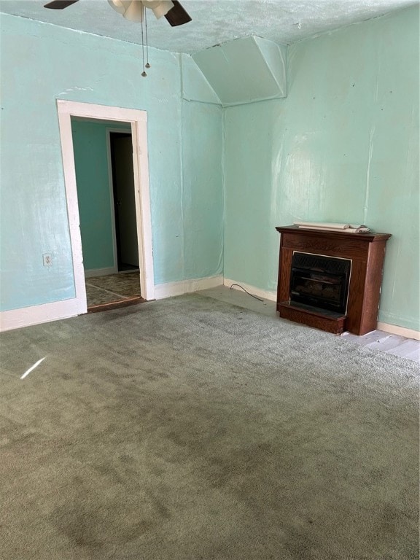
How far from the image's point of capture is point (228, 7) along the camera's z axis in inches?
118

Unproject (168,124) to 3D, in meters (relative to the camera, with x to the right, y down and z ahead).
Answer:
(-0.45, -1.69, 4.36)

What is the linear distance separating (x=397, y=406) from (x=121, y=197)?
16.2 ft

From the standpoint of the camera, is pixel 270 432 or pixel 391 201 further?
pixel 391 201

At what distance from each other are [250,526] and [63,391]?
4.86ft

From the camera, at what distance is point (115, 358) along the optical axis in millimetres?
3018

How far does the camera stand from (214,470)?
1845 mm

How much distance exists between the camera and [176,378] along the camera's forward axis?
270 cm

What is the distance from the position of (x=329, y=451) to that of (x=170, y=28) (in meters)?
3.48

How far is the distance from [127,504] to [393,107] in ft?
11.0

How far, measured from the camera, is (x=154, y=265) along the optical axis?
178 inches

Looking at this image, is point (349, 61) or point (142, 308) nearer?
point (349, 61)

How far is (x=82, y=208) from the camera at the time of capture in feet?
18.2

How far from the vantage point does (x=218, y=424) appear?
7.18ft

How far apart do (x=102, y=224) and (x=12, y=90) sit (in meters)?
2.56

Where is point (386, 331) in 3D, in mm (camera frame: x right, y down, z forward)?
(1550, 450, 3525)

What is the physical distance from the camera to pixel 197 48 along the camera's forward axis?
13.3 ft

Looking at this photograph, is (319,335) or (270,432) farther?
(319,335)

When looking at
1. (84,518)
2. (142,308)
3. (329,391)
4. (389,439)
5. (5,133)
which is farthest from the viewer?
(142,308)

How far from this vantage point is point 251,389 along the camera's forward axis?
8.38 feet

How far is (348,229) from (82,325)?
8.27 feet

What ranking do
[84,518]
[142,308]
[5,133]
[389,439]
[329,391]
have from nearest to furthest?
1. [84,518]
2. [389,439]
3. [329,391]
4. [5,133]
5. [142,308]

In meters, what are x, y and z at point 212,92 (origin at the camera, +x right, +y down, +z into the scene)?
(0.03, -2.15, 4.60)
